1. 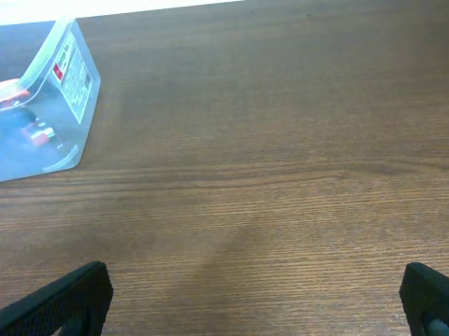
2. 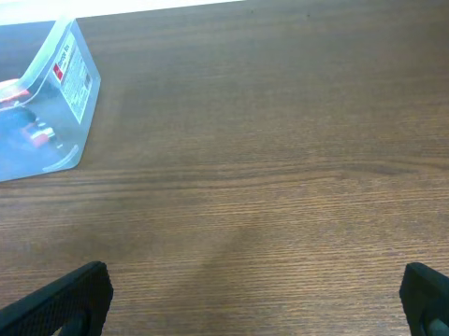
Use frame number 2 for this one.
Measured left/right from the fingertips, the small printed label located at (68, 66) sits 18.2 cm to the left.
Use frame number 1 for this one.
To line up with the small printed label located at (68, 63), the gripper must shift left.
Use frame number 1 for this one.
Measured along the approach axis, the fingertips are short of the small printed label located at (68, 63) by 23.5 cm.
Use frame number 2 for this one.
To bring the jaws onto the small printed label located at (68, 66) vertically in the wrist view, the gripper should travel 3.9 cm up.
